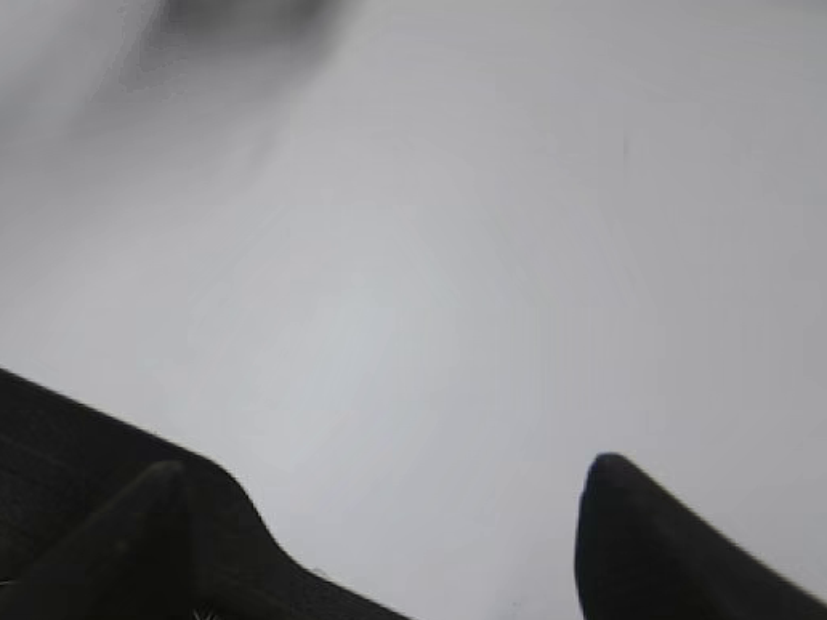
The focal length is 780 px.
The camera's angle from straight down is 23°.
